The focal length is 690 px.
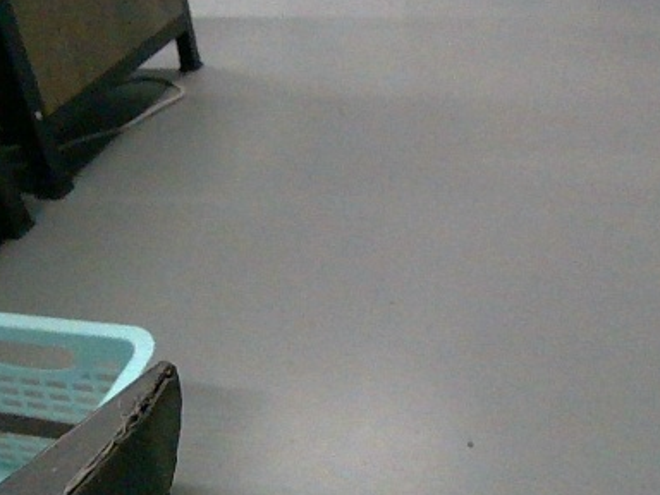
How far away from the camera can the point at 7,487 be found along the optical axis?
0.077m

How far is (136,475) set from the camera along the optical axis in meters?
0.087

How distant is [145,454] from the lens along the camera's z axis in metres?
0.089

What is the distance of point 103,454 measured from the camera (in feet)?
0.265
